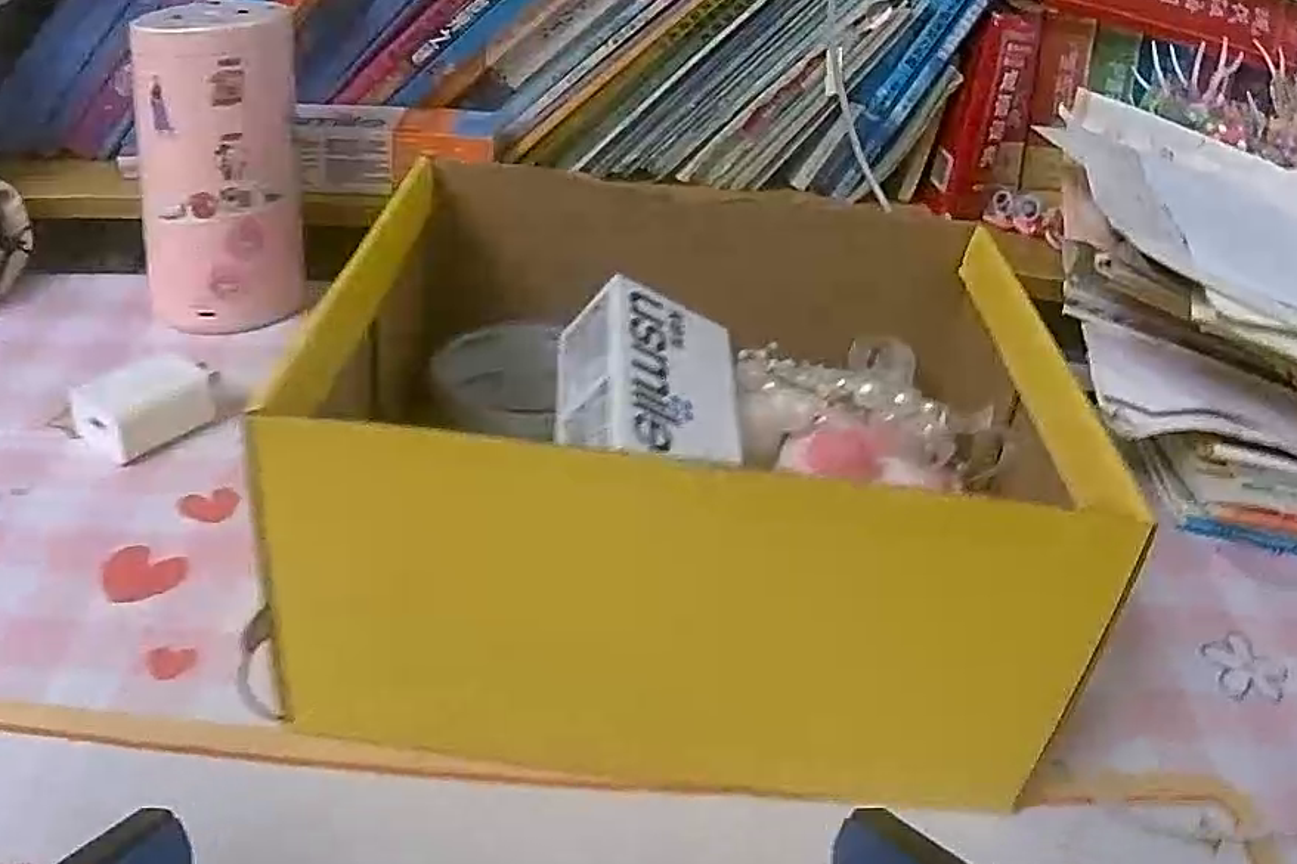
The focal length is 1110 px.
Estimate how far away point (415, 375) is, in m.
0.451
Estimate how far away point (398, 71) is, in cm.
61.4
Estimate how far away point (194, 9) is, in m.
0.494
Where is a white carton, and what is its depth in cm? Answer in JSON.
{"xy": [646, 367], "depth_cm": 37.5}
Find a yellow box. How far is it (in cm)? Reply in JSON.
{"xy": [597, 613], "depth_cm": 29.5}
